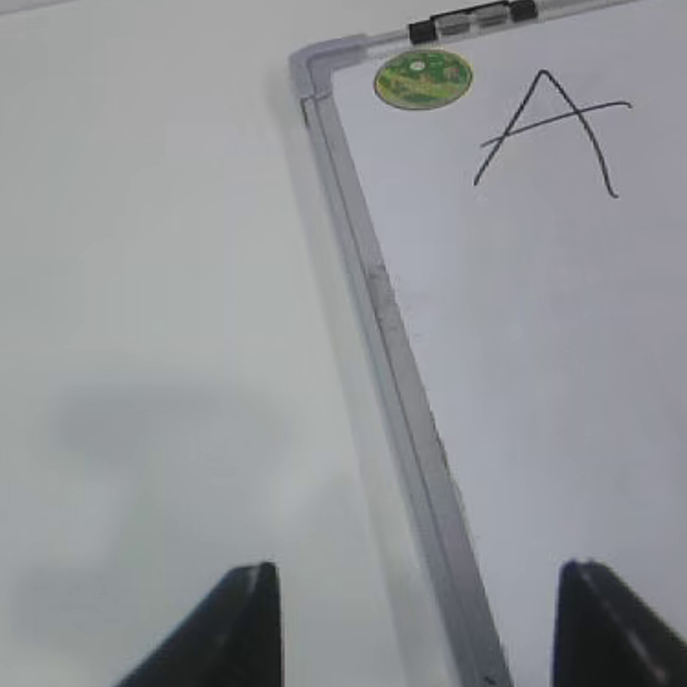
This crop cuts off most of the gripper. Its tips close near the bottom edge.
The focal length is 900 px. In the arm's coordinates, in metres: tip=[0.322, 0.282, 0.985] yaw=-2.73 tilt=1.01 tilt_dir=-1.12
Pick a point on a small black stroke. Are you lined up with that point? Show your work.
Small black stroke: pixel (577, 112)
Spot straight below the gripper: below the image
Offset right in the image ~ 0.079 m
Offset up in the image ~ 0.374 m
Image right, in the arm's axes = (cos(yaw), sin(yaw)) = (cos(-2.73), sin(-2.73)) = (-0.916, -0.400)
Image up, in the arm's axes = (-sin(yaw), cos(yaw)) = (0.400, -0.916)
Move = offset right * image right + offset up * image up = 0.079 * (-0.916, -0.400) + 0.374 * (0.400, -0.916) = (0.077, -0.374) m
Goal = tip + move = (0.322, 0.282) + (0.077, -0.374) = (0.399, -0.092) m
Length of the move = sqrt(0.077**2 + (-0.374)**2) = 0.382 m
Lined up (within 0.02 m)? 0.382 >= 0.02, so no
